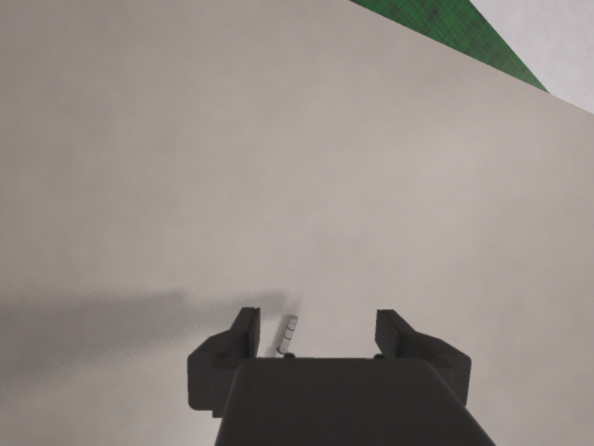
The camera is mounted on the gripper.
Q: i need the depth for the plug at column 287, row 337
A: 20.3cm
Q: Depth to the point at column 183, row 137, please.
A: 18.4cm
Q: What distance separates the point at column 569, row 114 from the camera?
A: 20.3cm
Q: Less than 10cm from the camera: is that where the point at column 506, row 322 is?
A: No
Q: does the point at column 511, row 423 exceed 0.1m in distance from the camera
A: Yes
